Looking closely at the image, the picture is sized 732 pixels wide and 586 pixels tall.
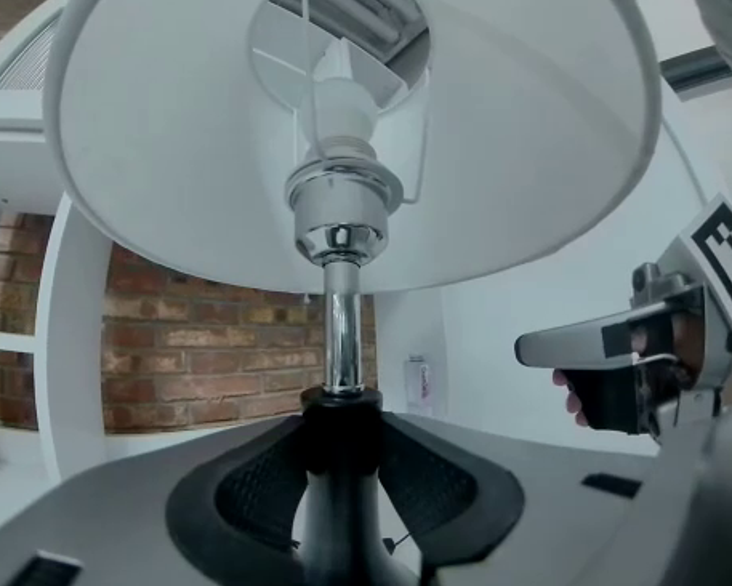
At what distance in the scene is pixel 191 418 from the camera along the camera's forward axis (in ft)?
1.35

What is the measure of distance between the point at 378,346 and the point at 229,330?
0.43 metres

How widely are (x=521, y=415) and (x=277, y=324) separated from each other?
617mm

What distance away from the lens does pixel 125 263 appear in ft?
1.19

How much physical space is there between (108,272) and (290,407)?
21.15 inches

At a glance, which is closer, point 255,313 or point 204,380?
point 204,380

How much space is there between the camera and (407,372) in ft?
1.81

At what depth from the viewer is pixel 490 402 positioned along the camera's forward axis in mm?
509

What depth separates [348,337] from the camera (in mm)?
107

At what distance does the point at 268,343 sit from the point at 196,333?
0.580 feet

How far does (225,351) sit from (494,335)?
2.074 ft

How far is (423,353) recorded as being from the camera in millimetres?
615

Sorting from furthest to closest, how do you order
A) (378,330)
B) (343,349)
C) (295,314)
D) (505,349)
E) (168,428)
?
(378,330)
(295,314)
(505,349)
(168,428)
(343,349)

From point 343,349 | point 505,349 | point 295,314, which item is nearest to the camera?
point 343,349

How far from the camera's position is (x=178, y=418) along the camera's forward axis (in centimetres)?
39.2

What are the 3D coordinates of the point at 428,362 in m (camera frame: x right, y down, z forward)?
(0.159, 0.175, 0.598)

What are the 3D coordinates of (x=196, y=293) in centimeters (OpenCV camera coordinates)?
(-38.0, 0.3, 46.6)

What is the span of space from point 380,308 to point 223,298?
448mm

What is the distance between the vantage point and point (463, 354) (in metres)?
0.57

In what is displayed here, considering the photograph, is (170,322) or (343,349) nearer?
(343,349)

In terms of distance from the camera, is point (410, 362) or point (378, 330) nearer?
point (410, 362)

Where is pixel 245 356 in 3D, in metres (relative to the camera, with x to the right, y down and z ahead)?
(-0.284, 0.154, 0.525)

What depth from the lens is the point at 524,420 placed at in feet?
1.51
